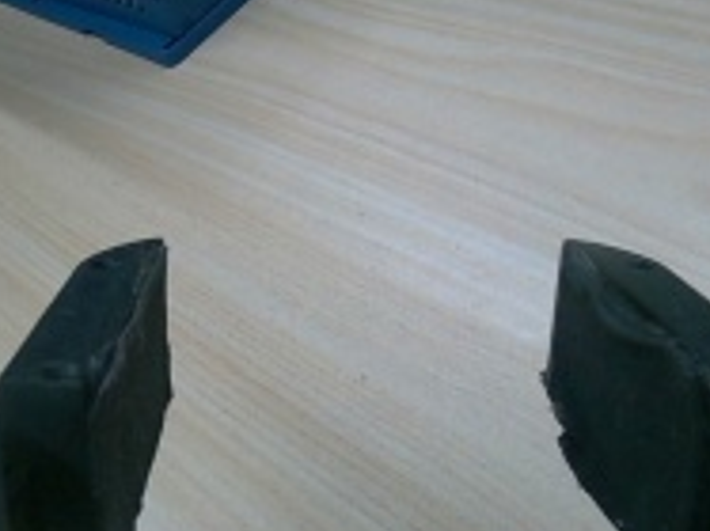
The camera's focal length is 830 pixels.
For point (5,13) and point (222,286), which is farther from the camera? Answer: Point (5,13)
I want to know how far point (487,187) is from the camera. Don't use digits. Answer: Two hundred eight millimetres
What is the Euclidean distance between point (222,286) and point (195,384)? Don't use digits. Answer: Twenty-eight millimetres
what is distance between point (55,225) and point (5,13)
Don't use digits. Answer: One hundred thirty-four millimetres
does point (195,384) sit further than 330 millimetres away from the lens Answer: No
